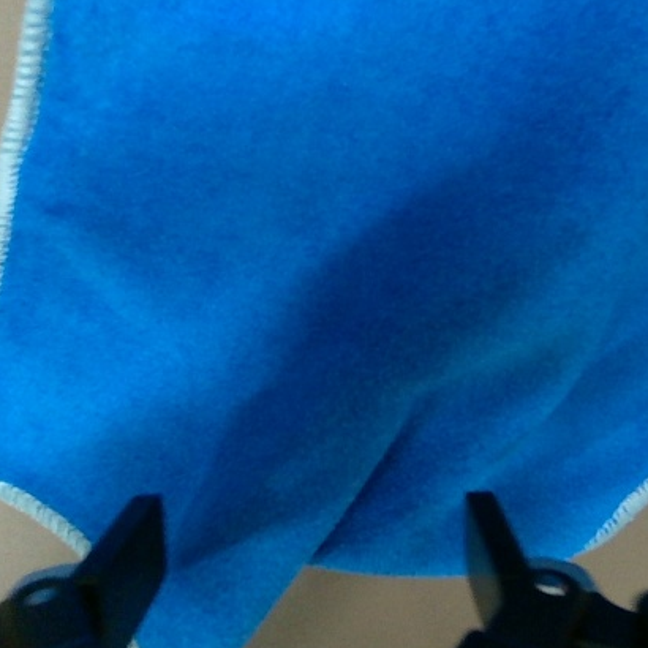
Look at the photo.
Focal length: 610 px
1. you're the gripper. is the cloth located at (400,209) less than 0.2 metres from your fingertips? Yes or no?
yes
